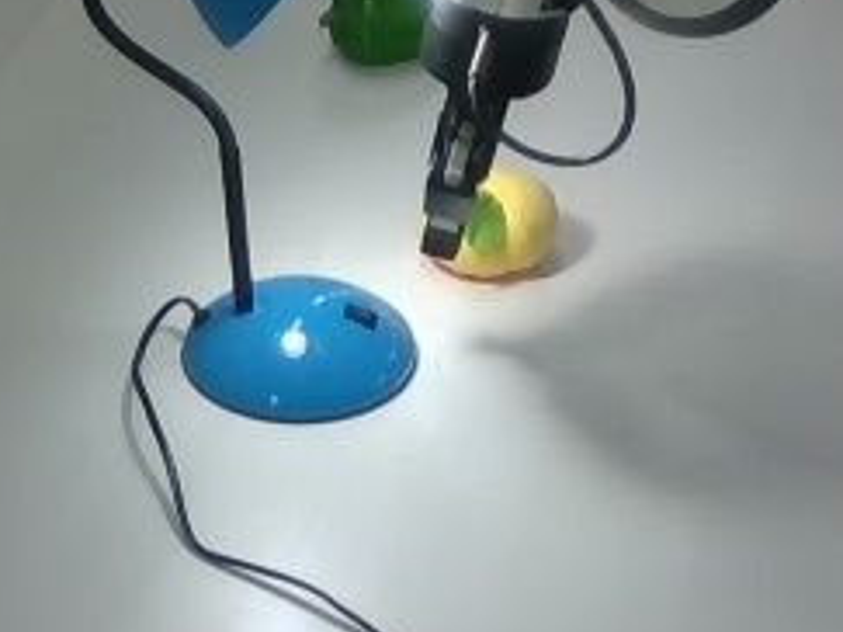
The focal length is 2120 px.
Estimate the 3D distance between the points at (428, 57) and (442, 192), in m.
0.072
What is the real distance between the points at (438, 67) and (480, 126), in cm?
3.9
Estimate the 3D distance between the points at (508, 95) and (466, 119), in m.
0.026
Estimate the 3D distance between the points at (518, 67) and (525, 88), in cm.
1.6
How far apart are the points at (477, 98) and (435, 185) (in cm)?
5.1
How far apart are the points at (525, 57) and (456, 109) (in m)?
0.047
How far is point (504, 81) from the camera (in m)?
1.110
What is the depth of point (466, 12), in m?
1.099
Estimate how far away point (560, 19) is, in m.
1.105
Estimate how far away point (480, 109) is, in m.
1.122
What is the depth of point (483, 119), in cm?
112.6
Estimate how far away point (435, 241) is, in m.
1.212
